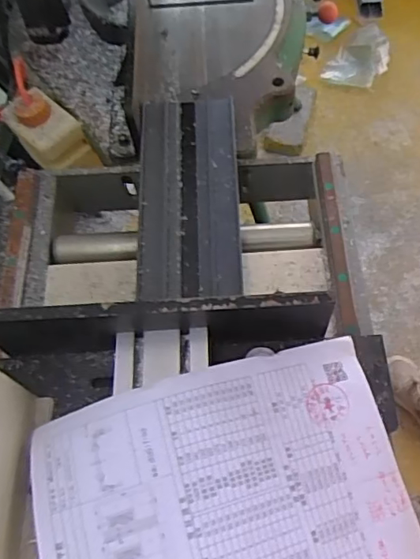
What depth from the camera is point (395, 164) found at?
1.625m

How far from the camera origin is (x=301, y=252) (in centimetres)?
60.4

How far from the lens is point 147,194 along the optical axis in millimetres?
607

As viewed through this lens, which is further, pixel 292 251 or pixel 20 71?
pixel 20 71

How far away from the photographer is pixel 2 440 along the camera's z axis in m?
0.426

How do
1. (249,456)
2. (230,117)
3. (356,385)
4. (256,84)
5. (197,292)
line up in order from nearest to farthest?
(249,456), (356,385), (197,292), (230,117), (256,84)

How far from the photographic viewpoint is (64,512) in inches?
16.49

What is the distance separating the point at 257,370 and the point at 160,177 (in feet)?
0.865

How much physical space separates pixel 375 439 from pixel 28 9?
686mm

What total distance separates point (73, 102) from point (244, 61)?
0.759 ft

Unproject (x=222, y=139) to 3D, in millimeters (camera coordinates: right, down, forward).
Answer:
(16, -164, 638)

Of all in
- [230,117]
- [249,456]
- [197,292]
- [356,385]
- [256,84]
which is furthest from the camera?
[256,84]

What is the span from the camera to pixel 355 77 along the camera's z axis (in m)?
1.766

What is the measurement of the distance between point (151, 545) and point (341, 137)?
1.514 m

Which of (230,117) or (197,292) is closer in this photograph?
(197,292)

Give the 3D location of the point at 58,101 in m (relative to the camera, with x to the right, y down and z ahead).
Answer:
(-0.192, -0.229, 0.720)

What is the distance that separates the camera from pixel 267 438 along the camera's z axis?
1.474 feet

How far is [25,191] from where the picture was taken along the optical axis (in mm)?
649

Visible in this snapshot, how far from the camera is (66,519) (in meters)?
0.417

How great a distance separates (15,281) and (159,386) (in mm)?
233

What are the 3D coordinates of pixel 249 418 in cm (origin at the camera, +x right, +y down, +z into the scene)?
(3.4, 11.7, 45.2)

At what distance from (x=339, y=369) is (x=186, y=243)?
8.20 inches

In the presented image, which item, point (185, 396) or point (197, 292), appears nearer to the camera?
point (185, 396)
